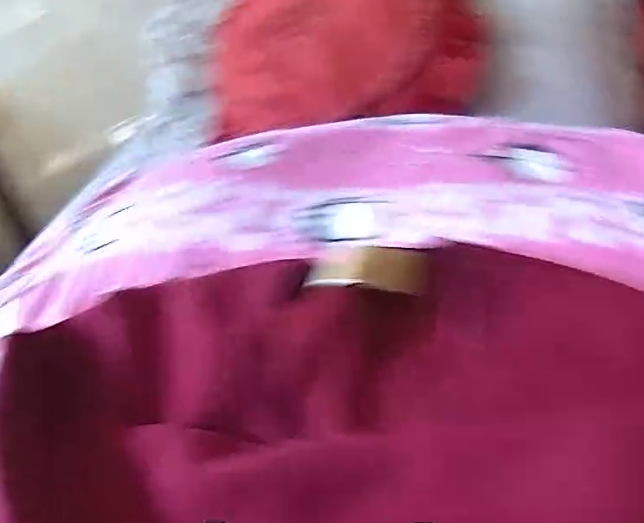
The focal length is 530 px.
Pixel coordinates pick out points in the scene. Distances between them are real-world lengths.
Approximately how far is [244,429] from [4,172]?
1796mm

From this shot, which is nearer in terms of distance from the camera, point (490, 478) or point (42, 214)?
point (490, 478)

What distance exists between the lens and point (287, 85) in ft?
2.179

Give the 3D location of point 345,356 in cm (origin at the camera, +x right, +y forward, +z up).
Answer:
(1.0, 21.6, -3.9)

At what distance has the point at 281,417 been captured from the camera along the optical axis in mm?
218

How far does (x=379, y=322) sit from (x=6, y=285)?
1.220 feet

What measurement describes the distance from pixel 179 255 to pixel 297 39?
1.481 feet

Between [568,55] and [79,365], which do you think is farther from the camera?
[568,55]

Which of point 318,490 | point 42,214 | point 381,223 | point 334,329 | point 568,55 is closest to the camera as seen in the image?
point 318,490

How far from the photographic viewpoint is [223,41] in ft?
2.624

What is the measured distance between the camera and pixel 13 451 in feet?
0.749

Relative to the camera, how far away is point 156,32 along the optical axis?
89.8 centimetres

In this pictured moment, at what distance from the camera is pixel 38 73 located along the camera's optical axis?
1359 mm

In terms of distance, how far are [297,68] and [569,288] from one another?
1.786 ft

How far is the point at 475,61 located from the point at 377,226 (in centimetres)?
38.8

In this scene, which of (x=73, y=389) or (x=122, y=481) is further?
(x=73, y=389)

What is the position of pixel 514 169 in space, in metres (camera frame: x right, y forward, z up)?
(0.115, 0.309, 0.060)

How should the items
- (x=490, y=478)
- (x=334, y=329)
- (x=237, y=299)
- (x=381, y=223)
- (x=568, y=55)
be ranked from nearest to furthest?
(x=490, y=478) → (x=334, y=329) → (x=237, y=299) → (x=381, y=223) → (x=568, y=55)

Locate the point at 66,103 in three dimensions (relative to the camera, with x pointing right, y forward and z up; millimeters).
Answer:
(-728, 1407, 508)

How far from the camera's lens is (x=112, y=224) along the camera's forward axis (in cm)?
38.6

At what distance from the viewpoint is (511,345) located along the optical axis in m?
0.192

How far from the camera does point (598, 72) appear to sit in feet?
1.945

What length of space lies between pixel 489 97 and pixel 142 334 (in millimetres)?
497
